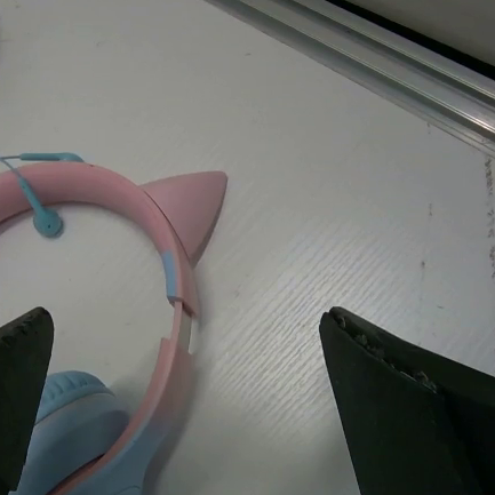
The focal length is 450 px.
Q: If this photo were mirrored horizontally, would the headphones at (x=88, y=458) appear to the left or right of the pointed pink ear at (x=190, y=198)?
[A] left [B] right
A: [B] right
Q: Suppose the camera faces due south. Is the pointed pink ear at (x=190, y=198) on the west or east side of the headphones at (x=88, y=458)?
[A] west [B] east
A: [A] west
